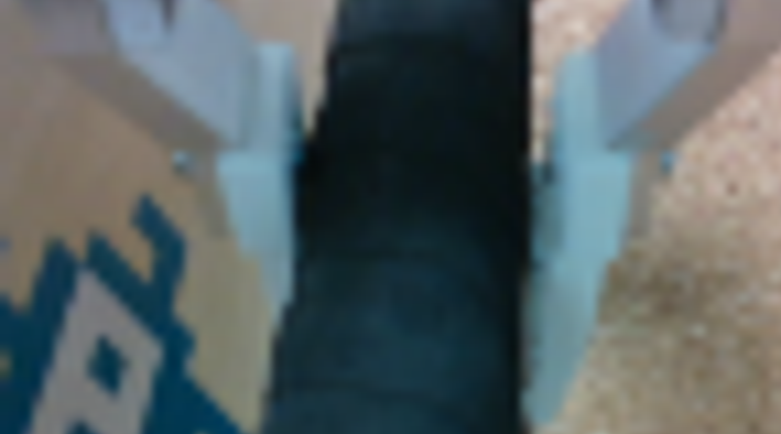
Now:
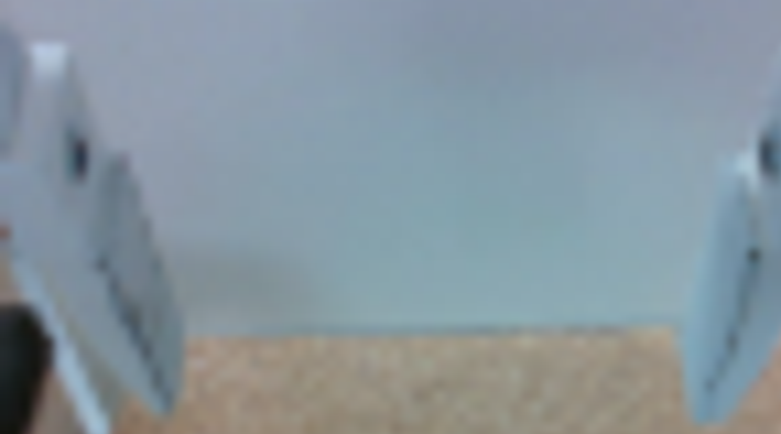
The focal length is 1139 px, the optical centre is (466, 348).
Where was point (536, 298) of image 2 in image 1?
out of view
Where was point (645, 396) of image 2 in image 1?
out of view
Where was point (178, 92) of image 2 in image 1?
out of view
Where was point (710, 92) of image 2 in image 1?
out of view
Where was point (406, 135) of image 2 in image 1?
out of view
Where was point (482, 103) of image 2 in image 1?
out of view
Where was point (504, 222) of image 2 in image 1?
out of view
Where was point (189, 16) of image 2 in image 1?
out of view
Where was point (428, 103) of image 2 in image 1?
out of view
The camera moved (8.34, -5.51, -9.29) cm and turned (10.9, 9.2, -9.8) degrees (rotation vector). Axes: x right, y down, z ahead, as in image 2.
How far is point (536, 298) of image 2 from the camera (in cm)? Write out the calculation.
Same point in image 1: out of view, so can't triangulate
Estimated depth ≈ 49.5 cm
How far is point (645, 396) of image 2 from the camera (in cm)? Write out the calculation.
Same point in image 1: out of view, so can't triangulate
Estimated depth ≈ 47.3 cm
